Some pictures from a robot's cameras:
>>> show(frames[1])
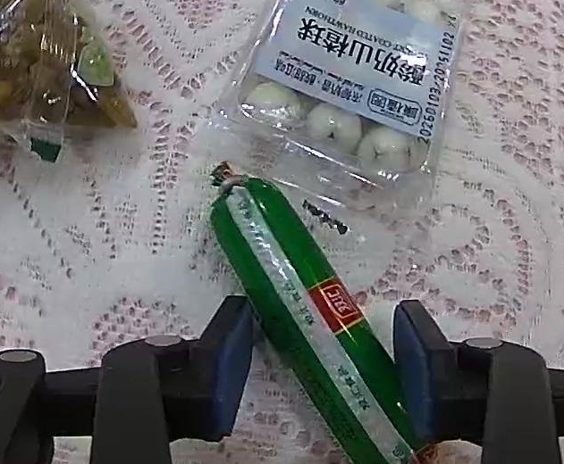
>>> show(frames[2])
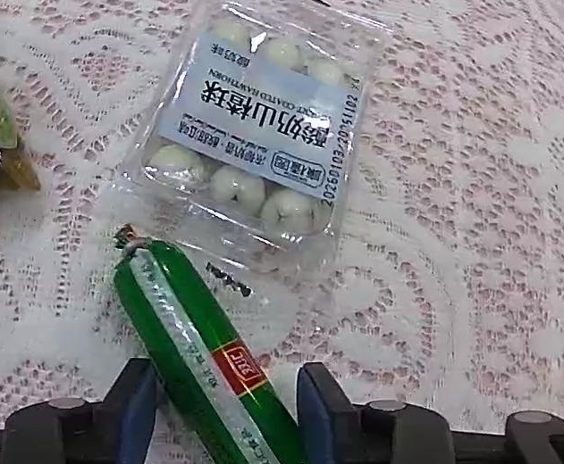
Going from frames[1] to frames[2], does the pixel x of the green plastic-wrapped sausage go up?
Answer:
No.
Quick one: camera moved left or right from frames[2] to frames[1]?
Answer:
Left.
